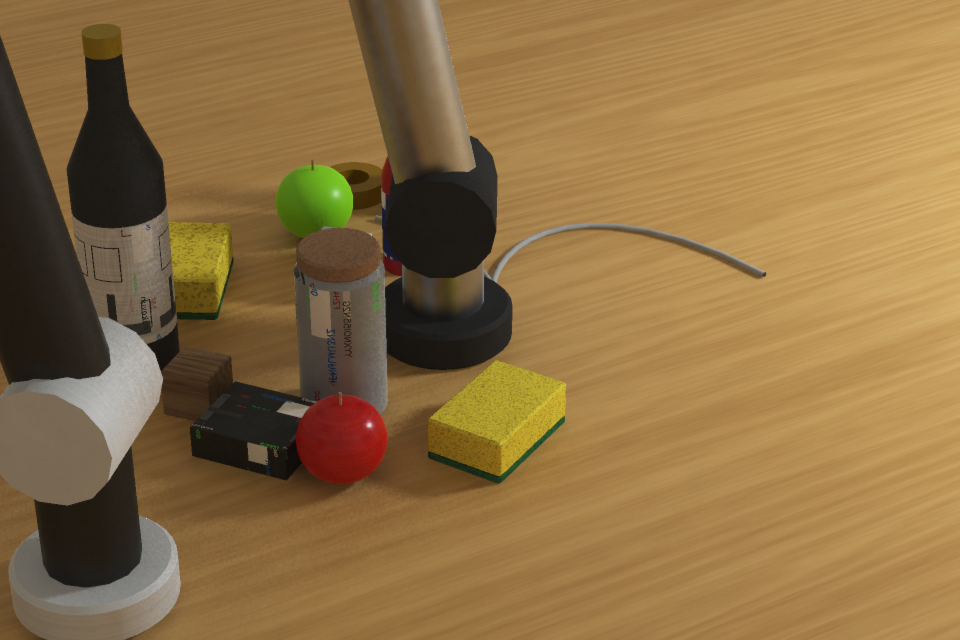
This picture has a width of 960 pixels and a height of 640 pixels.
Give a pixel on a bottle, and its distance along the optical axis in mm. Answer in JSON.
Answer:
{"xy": [121, 204], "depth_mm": 1549}

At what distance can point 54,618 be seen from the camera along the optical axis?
1343 mm

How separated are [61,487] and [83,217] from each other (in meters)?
0.331

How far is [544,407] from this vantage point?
61.07 inches

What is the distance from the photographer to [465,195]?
158.3 centimetres

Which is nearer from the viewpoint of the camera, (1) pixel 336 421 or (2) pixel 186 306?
(1) pixel 336 421

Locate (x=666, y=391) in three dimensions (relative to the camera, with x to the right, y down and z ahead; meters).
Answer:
(0.154, 0.059, 1.634)

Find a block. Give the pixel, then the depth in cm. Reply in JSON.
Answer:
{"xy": [194, 382], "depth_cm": 157.2}

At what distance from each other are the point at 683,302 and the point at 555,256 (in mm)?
139

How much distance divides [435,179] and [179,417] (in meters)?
0.283

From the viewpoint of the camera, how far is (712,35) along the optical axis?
2.278m

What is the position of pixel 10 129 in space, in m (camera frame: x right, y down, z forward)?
(-0.287, -0.116, 1.205)

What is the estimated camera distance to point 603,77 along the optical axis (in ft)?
7.138

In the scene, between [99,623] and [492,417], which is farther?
[492,417]

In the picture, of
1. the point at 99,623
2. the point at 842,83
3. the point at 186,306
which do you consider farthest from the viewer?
the point at 842,83

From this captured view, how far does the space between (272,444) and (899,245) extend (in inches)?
26.23

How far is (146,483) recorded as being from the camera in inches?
59.86

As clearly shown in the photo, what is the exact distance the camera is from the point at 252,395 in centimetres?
157.5

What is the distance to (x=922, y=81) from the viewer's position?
7.117 feet
